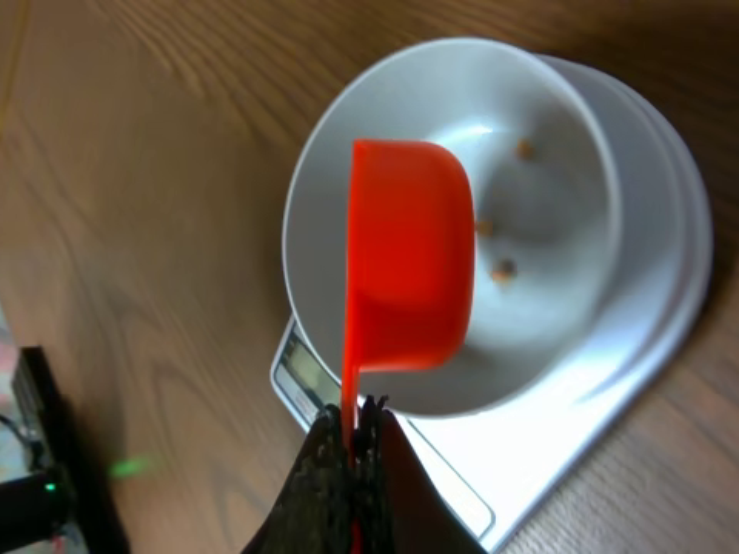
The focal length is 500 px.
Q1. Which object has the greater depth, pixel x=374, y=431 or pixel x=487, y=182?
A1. pixel x=487, y=182

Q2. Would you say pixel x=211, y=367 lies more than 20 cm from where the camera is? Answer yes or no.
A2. yes

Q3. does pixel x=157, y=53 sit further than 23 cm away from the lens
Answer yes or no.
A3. yes

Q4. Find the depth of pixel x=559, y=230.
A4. about 17.2 cm

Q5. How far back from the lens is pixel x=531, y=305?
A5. about 17.7 cm

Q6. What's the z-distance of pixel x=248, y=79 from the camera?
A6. about 34.9 cm

